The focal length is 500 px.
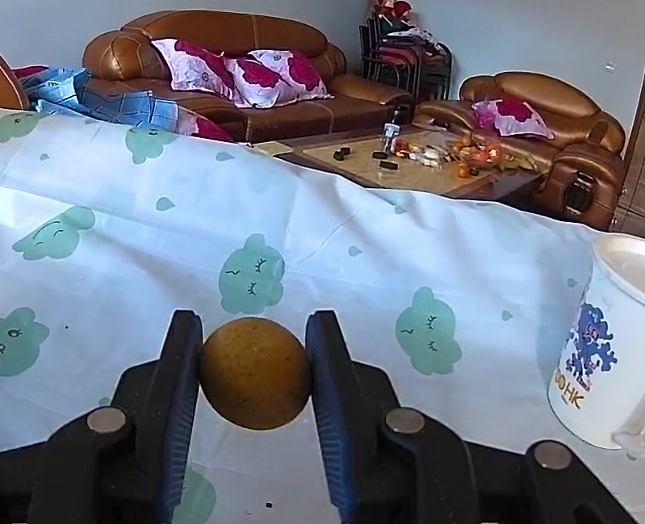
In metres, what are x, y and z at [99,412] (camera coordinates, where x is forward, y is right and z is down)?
(0.078, -0.038, 0.027)

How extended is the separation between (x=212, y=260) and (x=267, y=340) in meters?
0.233

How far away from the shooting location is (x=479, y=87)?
3.563 metres

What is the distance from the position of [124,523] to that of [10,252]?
29.5 centimetres

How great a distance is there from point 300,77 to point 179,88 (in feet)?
3.178

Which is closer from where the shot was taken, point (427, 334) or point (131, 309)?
point (131, 309)

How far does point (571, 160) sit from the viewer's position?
2.782 metres

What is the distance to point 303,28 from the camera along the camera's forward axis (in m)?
3.300

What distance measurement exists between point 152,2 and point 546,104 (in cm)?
279.5

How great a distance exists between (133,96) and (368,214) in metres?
1.399

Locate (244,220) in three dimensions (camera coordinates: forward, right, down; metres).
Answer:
(0.346, -0.055, -0.029)

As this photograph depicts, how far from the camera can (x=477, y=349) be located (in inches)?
12.10

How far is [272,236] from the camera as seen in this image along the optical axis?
343 millimetres

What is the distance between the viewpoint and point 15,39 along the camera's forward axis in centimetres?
199.1

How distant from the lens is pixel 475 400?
26.4cm

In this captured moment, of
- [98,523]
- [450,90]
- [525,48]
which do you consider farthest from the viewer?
[450,90]

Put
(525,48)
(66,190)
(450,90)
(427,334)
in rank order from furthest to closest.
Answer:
1. (450,90)
2. (525,48)
3. (66,190)
4. (427,334)

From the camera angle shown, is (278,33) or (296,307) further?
(278,33)

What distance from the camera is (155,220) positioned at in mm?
341

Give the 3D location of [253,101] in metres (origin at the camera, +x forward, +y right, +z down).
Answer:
(2.478, -0.354, -0.837)

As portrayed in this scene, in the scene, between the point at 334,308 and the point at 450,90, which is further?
the point at 450,90

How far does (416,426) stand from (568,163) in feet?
10.360

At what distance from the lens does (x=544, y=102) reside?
3251mm
